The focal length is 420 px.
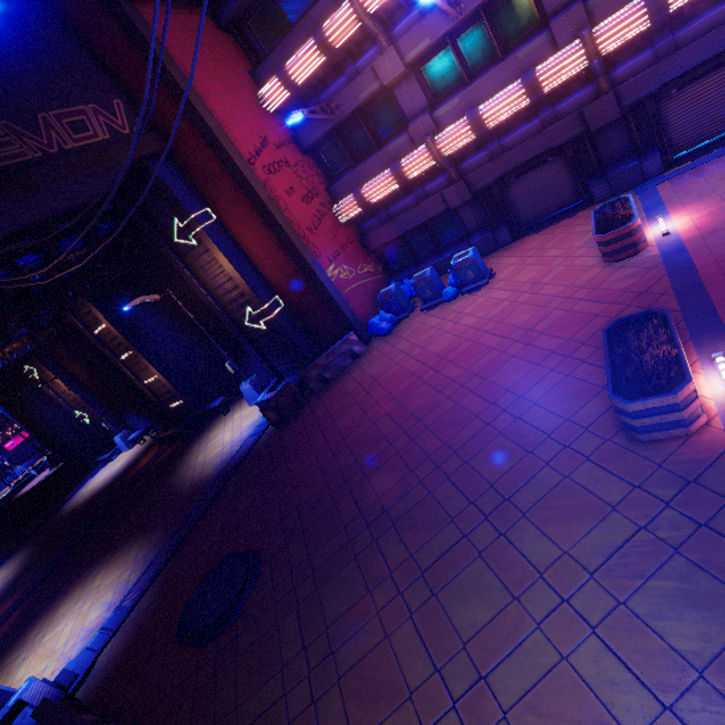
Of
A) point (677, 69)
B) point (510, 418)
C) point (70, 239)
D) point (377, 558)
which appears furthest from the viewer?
point (70, 239)

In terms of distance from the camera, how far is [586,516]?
18.7 feet

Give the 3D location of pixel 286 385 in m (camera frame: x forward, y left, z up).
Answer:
(15.31, 2.66, -0.79)

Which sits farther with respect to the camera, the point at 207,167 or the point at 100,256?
the point at 100,256

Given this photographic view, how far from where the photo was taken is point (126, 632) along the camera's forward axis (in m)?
10.4

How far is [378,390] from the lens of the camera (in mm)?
12647

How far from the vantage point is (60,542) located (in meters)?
19.5

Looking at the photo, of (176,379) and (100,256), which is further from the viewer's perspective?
(176,379)

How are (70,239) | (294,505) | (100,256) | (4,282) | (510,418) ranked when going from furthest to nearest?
(100,256), (70,239), (4,282), (294,505), (510,418)

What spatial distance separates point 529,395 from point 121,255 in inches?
651

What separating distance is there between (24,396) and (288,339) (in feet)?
86.3

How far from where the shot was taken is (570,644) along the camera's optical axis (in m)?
4.65

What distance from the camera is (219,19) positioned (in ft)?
49.4

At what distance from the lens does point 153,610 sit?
412 inches

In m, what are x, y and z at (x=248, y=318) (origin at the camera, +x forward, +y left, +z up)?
(17.05, 4.47, 1.75)

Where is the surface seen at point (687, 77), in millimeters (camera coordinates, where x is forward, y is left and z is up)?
(11592, -9291, 8148)

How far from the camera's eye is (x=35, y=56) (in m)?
12.1

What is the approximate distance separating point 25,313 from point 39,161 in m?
5.60

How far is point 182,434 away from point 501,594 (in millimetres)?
19128

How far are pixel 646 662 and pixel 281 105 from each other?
18186mm

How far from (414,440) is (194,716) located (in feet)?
20.0

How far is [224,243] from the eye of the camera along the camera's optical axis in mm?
15396

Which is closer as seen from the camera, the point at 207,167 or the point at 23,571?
the point at 207,167
